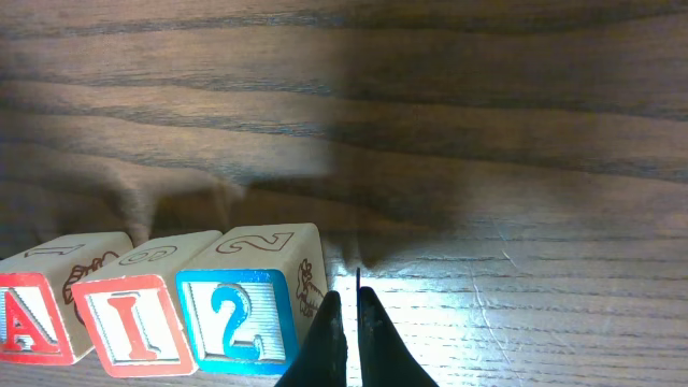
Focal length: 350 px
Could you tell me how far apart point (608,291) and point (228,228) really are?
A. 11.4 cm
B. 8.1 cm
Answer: A
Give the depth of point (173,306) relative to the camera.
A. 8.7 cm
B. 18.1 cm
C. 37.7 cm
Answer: A
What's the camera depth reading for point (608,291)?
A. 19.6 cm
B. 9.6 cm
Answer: B
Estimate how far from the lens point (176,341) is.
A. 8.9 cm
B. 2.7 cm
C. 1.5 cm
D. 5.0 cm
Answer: A
